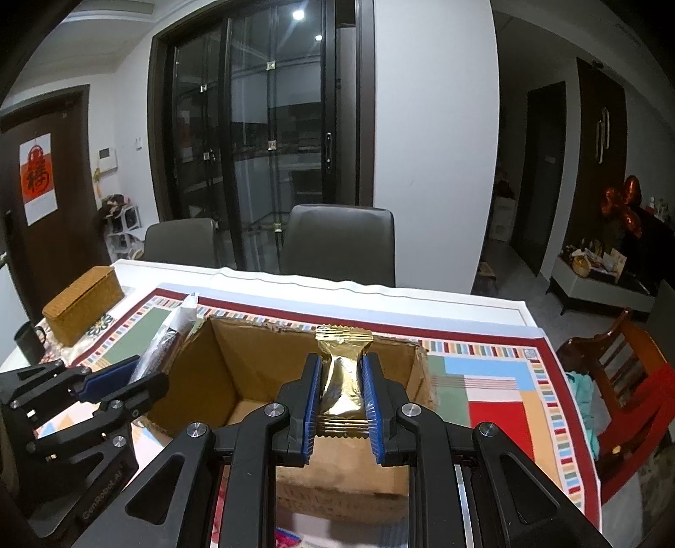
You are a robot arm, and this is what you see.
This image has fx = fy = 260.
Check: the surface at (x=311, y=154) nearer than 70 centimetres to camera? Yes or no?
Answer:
no
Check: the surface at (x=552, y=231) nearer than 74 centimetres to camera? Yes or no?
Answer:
no
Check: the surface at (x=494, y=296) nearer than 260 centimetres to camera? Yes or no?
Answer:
yes
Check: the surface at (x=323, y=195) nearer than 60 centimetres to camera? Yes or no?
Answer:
no
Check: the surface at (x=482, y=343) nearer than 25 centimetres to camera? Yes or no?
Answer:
no
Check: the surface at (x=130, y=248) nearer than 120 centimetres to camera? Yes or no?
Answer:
no
